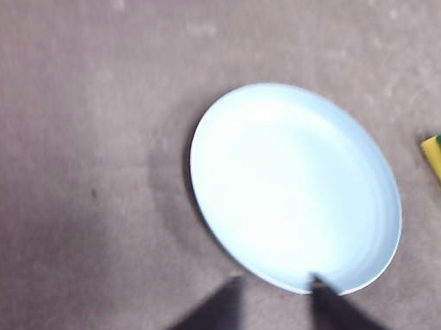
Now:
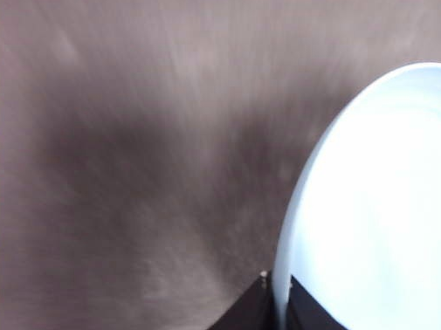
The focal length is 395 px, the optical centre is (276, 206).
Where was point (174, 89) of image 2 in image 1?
[185, 34]
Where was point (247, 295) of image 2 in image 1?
on the gripper
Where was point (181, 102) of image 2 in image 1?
[189, 43]
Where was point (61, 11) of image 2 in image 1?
out of view
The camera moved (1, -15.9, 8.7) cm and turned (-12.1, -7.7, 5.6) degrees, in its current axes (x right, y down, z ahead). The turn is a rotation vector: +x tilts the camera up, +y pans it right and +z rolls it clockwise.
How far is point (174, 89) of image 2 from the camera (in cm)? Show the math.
Same point in image 1: (185, 34)
Lens distortion: small
Without the rotation = (185, 34) rotated by (12.1, 7.7, -5.6) degrees = (210, -62)
Parallax in y = -62 - 89 = -151 px
Pixels from centre = -62 - 206 = -268 px
Depth = (focal length · move down - pixels from centre · move ahead) / parallax = (395 · (-15.9) - (-268) · 8.7) / (-151) = (-6280.5 - (-2331.6)) / (-151) = -3948.9 / (-151) = 26.2 cm
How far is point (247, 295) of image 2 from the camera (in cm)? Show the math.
Same point in image 1: it moves with the camera, so can't triangulate
Depth ≈ 11.2 cm
